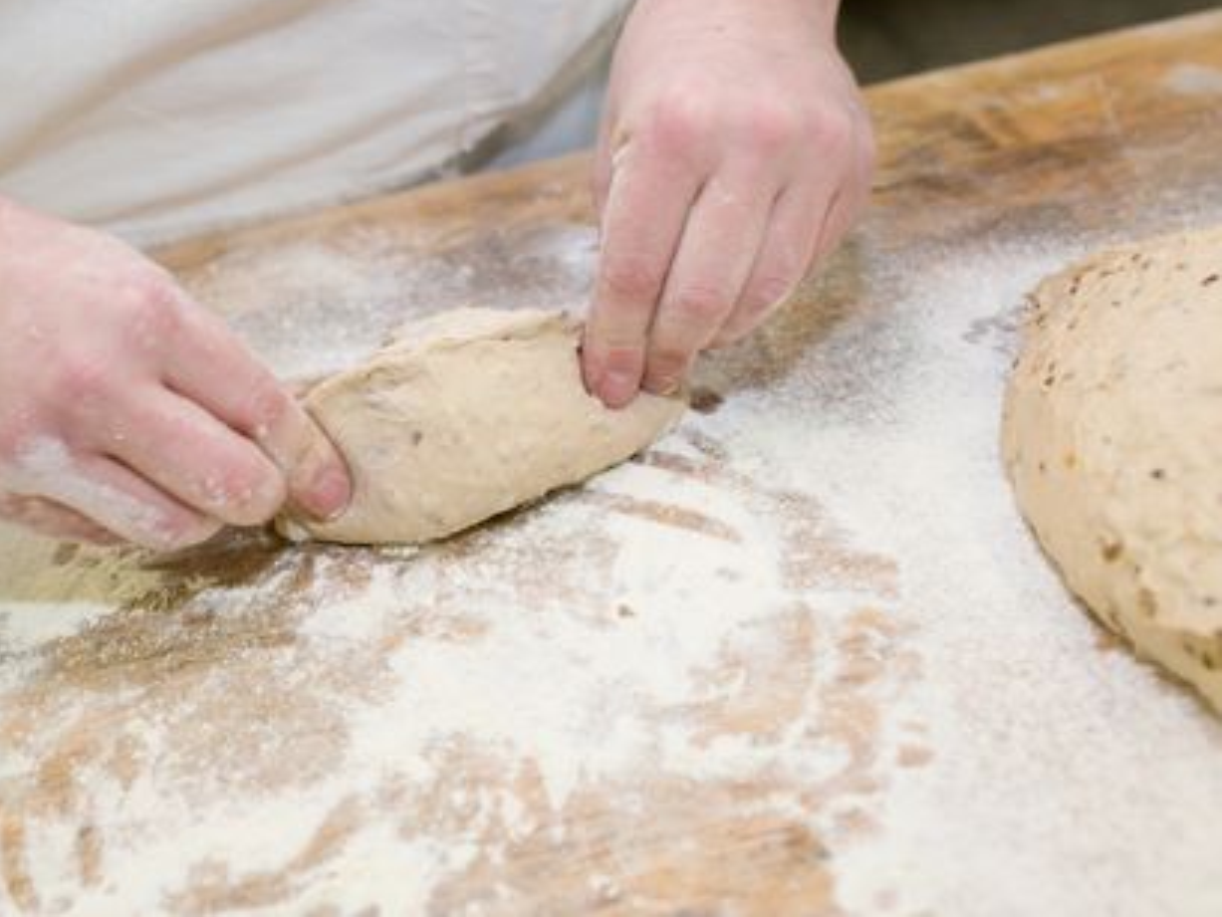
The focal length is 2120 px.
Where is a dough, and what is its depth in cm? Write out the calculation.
Pixel: (467, 425)
Opposite edges: (282, 518), (679, 398)
Apparent size = √((679 - 282)² + (518 - 398)²) = 415 px
True size ≈ 12.5 cm
Depth = focal length × true size / apparent size = 2120 × 12.5 / 415 = 63.9 cm
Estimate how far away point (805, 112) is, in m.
0.624
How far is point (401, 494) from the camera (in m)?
0.634
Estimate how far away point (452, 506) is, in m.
0.637
